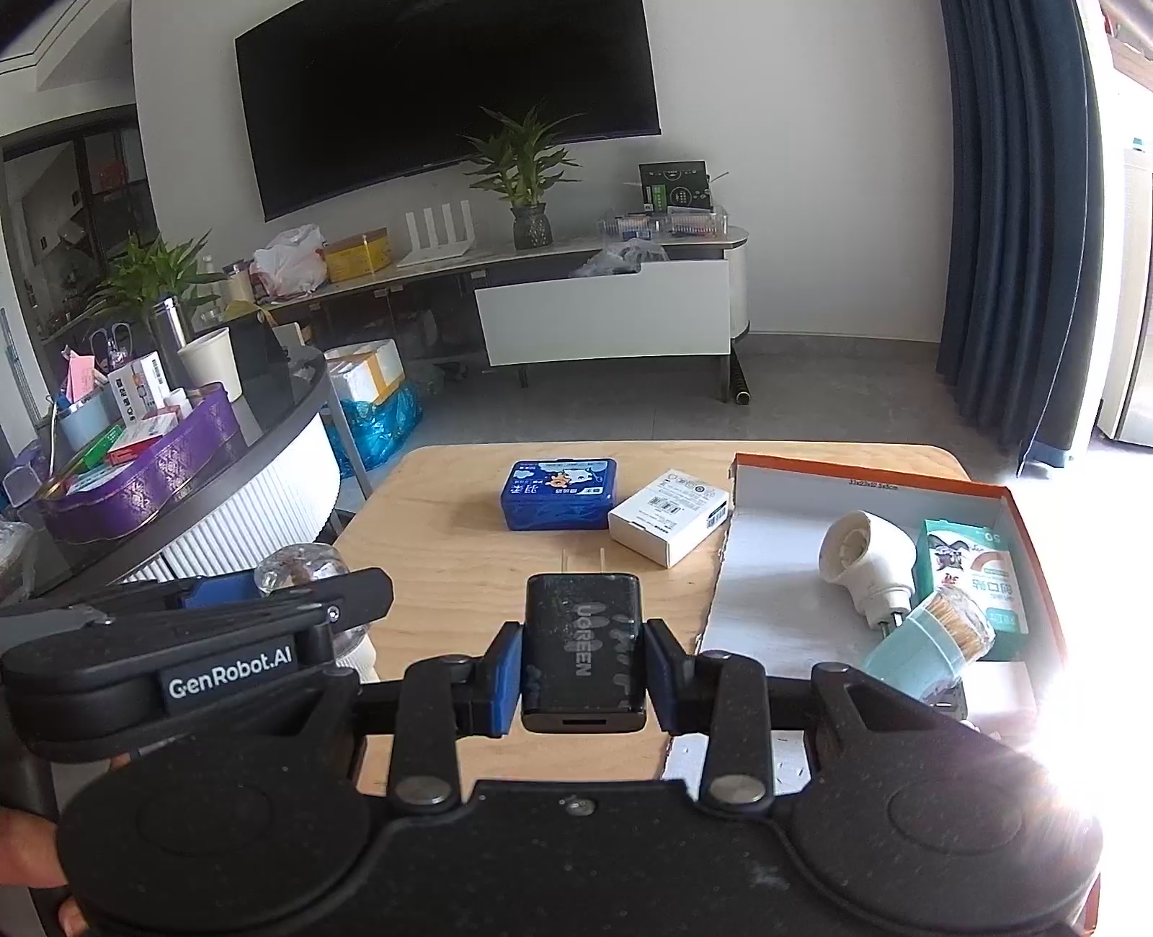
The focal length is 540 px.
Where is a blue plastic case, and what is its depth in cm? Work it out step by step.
Pixel: (558, 492)
Edge pixels: (501, 494), (615, 494)
Apparent span = 615 - 501 = 114 px
True span ≈ 8.8 cm
Depth = focal length × true span / apparent span = 540 × 8.8 / 114 = 41.7 cm
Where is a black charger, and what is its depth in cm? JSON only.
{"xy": [582, 665], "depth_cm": 12.2}
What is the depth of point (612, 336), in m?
1.201
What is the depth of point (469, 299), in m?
1.374
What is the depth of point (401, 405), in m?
1.389
